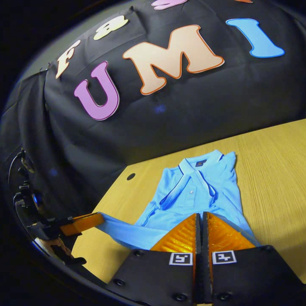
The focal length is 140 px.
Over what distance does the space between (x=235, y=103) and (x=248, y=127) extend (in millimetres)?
129

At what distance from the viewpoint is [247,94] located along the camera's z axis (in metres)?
0.37

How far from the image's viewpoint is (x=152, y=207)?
36.1 centimetres

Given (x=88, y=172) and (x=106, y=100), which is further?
(x=88, y=172)

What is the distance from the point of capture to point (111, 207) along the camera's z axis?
1.674 feet

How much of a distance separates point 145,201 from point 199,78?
0.52 m

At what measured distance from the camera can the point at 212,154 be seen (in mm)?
440

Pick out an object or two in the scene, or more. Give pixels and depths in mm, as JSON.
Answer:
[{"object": "shirt", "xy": [195, 191], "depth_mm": 341}]

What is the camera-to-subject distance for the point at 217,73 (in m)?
0.37

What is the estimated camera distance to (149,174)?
576 mm

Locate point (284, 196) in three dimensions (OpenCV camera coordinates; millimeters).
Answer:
(263, 109, 169)

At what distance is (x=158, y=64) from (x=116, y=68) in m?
0.20

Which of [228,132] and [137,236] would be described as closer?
[137,236]

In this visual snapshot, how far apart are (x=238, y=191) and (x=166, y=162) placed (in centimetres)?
37.1

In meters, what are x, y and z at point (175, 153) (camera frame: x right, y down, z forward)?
(0.104, 0.003, 0.621)

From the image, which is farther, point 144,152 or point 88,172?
point 88,172

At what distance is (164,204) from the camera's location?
341 millimetres

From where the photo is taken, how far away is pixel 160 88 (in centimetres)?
47.8
